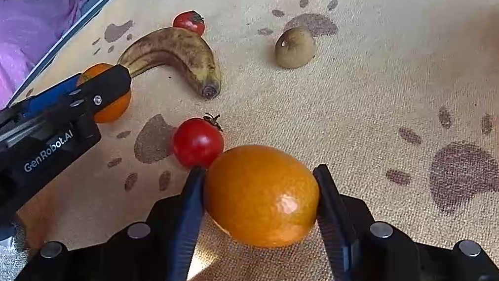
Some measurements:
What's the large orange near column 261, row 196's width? Probably around 4.1 centimetres.
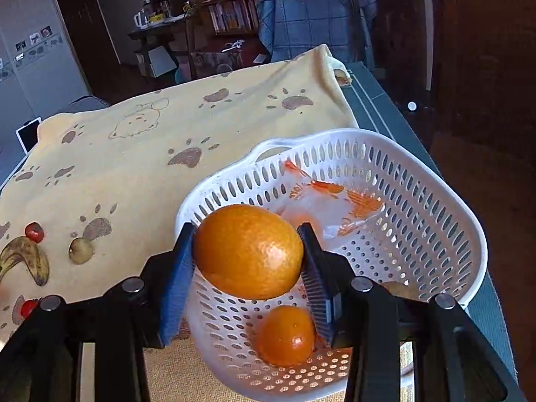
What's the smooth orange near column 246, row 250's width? Probably around 4.2 centimetres.
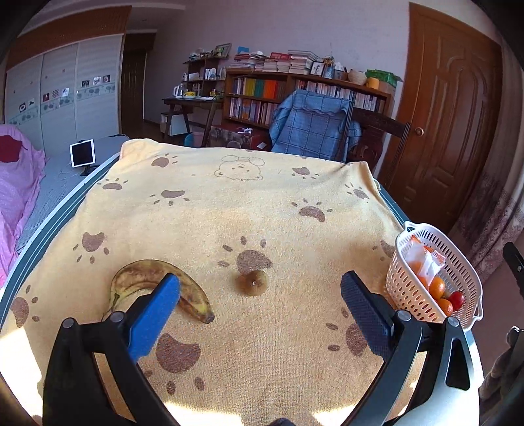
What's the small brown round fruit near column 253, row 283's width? Probably around 3.0 centimetres.
